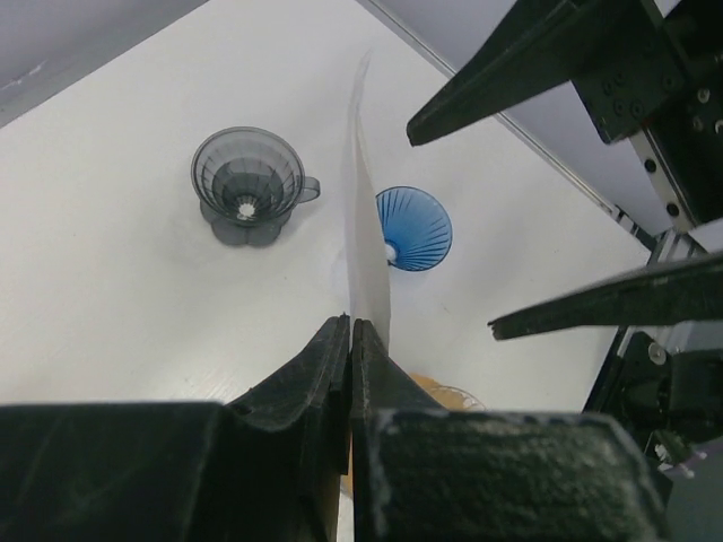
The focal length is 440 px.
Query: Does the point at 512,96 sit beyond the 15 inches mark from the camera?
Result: no
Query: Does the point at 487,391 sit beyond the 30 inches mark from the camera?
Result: no
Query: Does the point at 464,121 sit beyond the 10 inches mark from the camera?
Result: no
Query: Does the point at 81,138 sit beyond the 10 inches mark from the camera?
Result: yes
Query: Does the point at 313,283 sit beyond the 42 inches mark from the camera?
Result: no
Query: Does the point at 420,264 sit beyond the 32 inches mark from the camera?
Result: no
